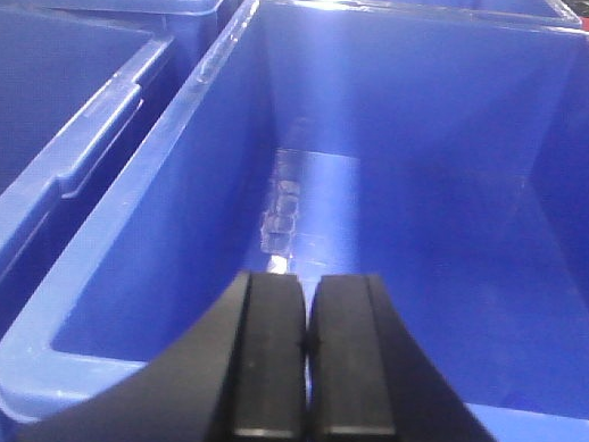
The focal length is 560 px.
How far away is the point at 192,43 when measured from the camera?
18.84 inches

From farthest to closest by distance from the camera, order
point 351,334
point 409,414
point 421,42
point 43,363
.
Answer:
point 421,42
point 43,363
point 351,334
point 409,414

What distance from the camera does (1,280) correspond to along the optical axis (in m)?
0.25

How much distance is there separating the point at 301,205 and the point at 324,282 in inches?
17.31

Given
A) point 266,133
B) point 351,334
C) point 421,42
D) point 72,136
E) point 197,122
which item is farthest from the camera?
point 266,133

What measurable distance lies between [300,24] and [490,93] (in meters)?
0.21

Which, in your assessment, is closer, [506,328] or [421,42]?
[506,328]

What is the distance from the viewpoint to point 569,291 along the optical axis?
483mm

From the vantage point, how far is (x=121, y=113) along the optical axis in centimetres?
35.7

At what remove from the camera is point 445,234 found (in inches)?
21.00

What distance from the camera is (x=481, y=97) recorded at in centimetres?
57.4

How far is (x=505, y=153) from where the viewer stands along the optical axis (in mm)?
605

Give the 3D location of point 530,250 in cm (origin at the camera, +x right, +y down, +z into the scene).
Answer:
(21.6, 2.7, 52.3)

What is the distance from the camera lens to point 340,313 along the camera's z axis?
105 millimetres

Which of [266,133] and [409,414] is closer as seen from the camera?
[409,414]

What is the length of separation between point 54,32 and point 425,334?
39.0 centimetres

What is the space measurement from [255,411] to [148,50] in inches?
15.83

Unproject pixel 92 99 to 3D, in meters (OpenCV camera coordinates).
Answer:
(-0.131, -0.079, 0.359)

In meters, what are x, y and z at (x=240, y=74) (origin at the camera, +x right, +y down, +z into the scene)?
(-0.047, -0.127, 0.477)

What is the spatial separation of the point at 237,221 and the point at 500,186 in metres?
0.29

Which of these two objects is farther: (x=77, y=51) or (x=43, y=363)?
(x=77, y=51)

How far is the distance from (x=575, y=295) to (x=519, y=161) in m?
0.18

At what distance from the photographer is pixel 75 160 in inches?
11.95
